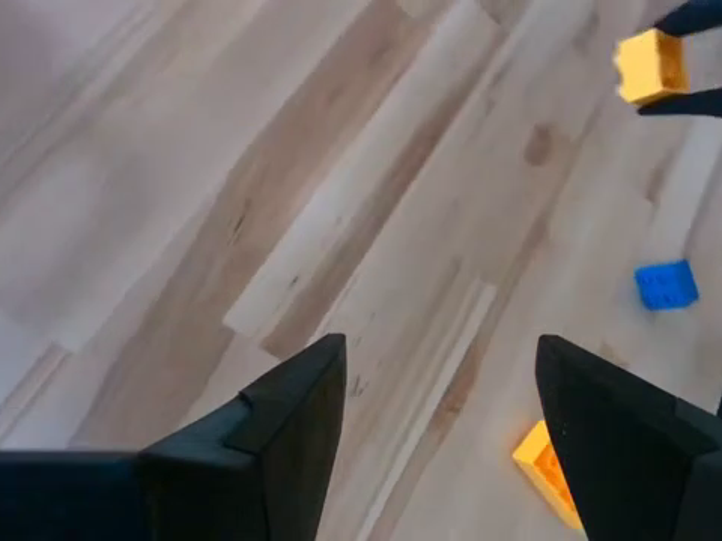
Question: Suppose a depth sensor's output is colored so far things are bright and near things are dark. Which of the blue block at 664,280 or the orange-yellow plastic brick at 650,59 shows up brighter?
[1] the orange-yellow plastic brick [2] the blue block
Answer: [2] the blue block

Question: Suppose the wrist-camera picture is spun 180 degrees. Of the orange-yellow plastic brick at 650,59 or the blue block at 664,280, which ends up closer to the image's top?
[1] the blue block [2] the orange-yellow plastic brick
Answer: [1] the blue block

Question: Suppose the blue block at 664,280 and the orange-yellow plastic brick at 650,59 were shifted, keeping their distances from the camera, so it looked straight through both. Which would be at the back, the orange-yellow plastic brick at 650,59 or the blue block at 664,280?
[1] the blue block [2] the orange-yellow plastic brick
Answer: [1] the blue block

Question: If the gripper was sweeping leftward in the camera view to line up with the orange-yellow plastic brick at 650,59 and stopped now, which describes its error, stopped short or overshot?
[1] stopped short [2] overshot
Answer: [2] overshot

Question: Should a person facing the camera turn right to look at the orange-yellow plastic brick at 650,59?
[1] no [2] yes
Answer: [1] no

